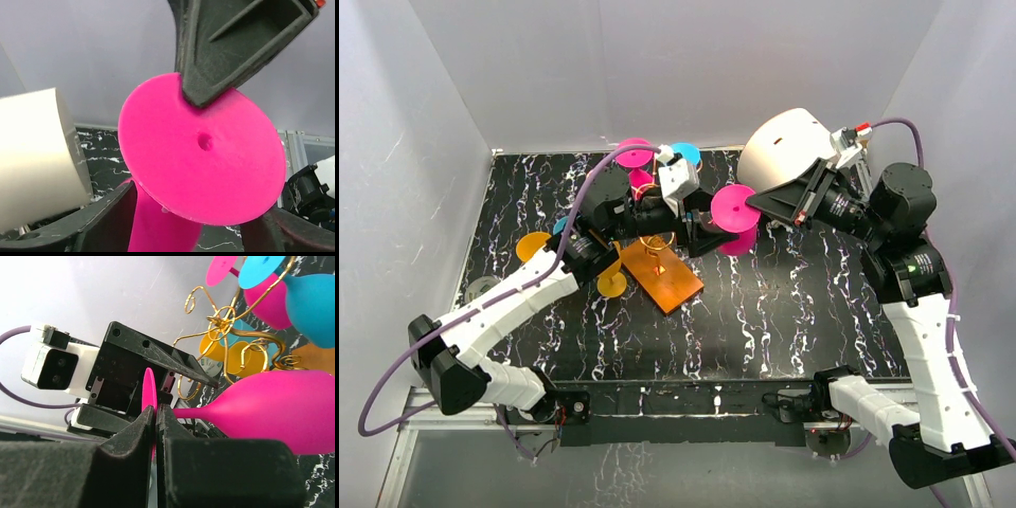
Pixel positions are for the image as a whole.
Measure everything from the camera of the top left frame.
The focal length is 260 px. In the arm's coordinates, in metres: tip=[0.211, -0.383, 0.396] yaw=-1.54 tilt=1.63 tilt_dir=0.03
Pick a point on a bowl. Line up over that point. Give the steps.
Bowl: at (156, 239)
Going straight down, the gripper lands at: (185, 191)
Offset right in the image ~ -0.019 m
Offset up in the image ~ -0.009 m
Image right, in the arm's axes = (cos(yaw), sin(yaw)) = (cos(-1.54), sin(-1.54)) = (0.031, -1.000)
Image up, in the arm's axes = (-sin(yaw), cos(yaw)) = (1.000, 0.031)
Move = offset right * image right + offset up * image up = -0.019 * (0.031, -1.000) + (-0.009) * (1.000, 0.031) = (-0.010, 0.019) m
New position = tip + move = (0.211, -0.383) + (-0.010, 0.019) = (0.201, -0.364) m
Distance to move = sqrt((-0.010)**2 + 0.019**2) = 0.021 m
Lined up to begin with (within 0.02 m)? 0.021 >= 0.02, so no
